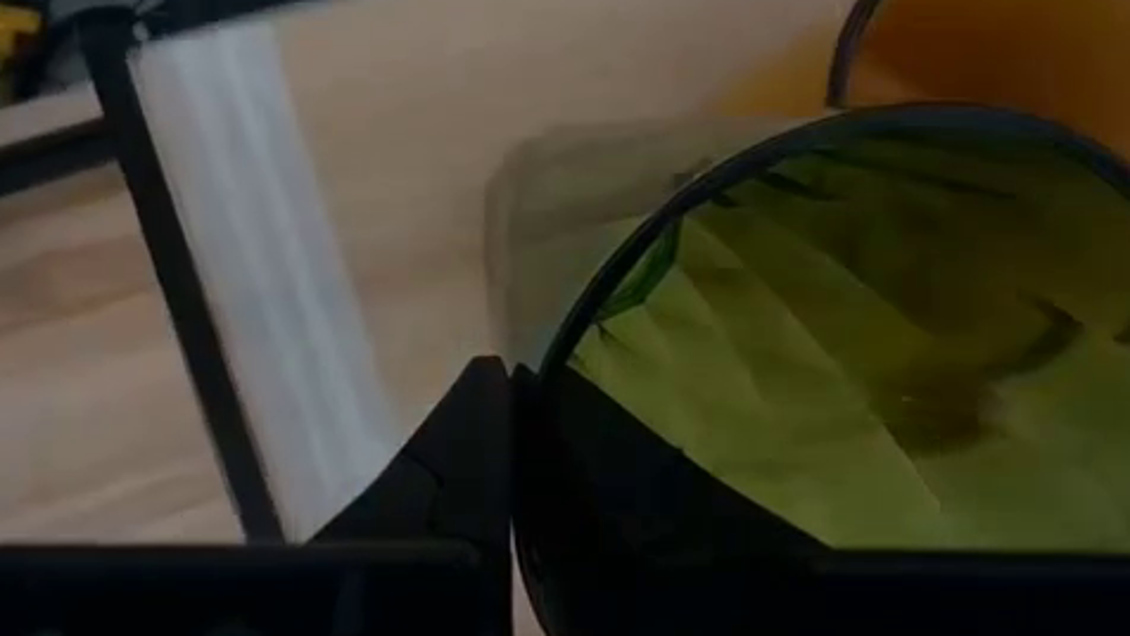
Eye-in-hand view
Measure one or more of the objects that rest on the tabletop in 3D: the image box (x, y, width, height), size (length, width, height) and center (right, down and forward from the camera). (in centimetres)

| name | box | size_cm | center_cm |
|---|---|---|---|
| black metal frame | [78, 9, 204, 532] | [17.2, 1.6, 2.0] | [-11.8, -1.0, 22.8] |

